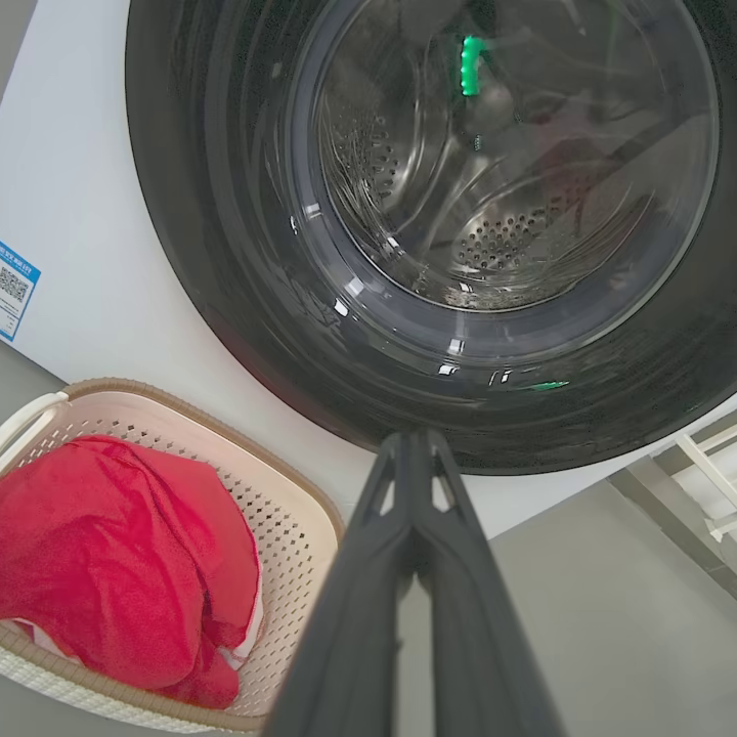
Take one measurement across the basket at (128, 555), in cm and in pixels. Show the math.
Real size ≈ 22.7 cm
Edge pixels: (65, 702), (194, 407)
Apparent size = sqrt((194 - 65)^2 + (702 - 407)^2) = 322 px
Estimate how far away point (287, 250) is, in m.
0.368
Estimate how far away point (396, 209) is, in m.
0.397
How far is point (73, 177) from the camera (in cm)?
36.7
